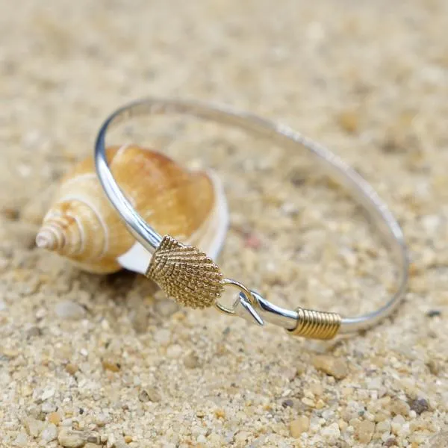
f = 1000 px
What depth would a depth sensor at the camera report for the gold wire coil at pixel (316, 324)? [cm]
Estimated at 18.5 centimetres.
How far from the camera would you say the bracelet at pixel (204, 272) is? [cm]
Roughly 17.8 centimetres.
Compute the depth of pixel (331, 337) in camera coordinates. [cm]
That's 18.8 centimetres.
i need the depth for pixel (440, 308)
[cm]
It's about 20.1 centimetres away.
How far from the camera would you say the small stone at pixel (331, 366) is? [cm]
18.6 centimetres, roughly.
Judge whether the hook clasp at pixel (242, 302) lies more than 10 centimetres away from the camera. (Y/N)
Y
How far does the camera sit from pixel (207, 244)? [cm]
Approximately 20.2 centimetres.
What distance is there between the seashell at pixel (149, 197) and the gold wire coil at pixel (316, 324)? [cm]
It comes to 4.0 centimetres.
